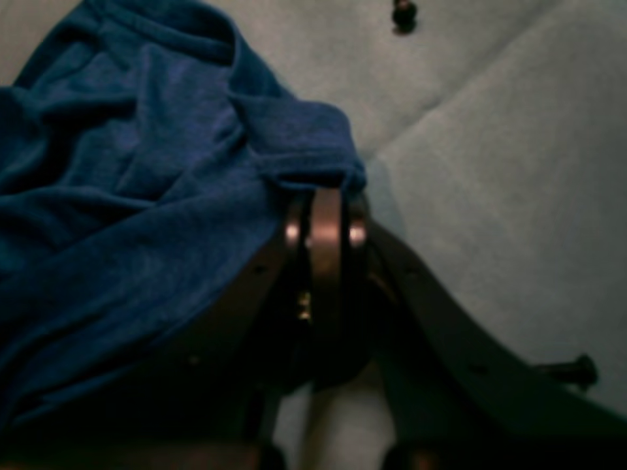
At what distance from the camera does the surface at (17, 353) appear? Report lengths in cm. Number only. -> 14.6
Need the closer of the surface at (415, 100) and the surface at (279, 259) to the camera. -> surface at (279, 259)
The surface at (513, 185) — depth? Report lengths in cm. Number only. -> 11.5
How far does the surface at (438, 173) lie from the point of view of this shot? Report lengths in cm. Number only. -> 12.4
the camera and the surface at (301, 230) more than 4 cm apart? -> yes
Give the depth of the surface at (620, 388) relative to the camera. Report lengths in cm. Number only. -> 10.1
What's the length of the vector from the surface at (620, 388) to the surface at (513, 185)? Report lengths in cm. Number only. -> 6.9
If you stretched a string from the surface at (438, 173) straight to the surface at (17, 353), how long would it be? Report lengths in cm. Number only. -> 17.4
